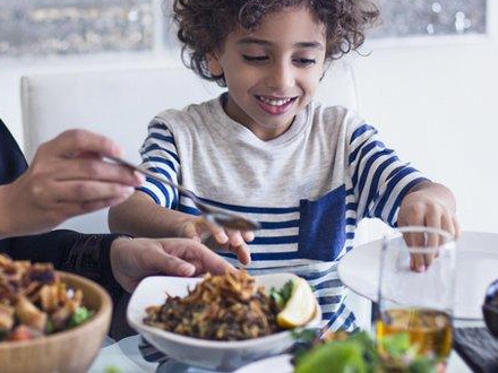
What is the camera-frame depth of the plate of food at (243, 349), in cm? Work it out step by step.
Edge pixels: (126, 319), (321, 315)
Actual size across the view ≈ 19.2 cm
Size in the image = √((321 - 126)² + (319 - 315)²) = 195 px
Focal length ≈ 1130 px
Distance = focal length · actual size / size in the image = 1130 · 19.2 / 195 = 111.3 cm
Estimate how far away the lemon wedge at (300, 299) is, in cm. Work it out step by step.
Edge pixels: (296, 277), (296, 329)
Actual size across the view ≈ 5.2 cm
Size in the image = 329 - 277 = 52 px
Distance = focal length · actual size / size in the image = 1130 · 5.2 / 52 = 113.0 cm
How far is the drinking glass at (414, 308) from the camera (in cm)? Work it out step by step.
Edge pixels: (441, 231), (436, 372)
Actual size across the view ≈ 13.4 cm
Size in the image = √((441 - 436)² + (372 - 231)²) = 141 px
Distance = focal length · actual size / size in the image = 1130 · 13.4 / 141 = 107.4 cm
